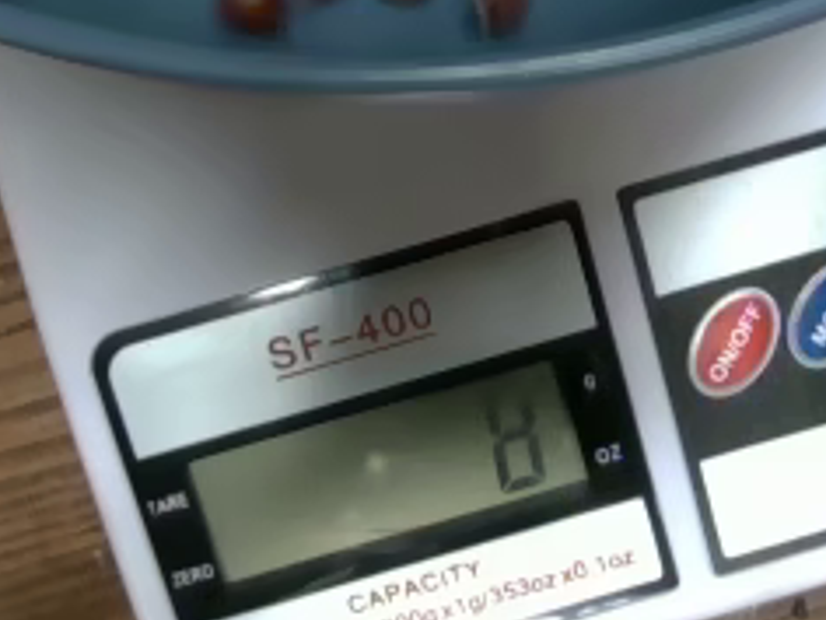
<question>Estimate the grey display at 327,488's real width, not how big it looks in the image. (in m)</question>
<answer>0.02</answer>
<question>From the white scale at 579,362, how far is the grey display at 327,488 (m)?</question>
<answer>0.04</answer>
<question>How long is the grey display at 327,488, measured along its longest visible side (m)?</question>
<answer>0.05</answer>
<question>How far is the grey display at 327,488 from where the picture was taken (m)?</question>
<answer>0.16</answer>
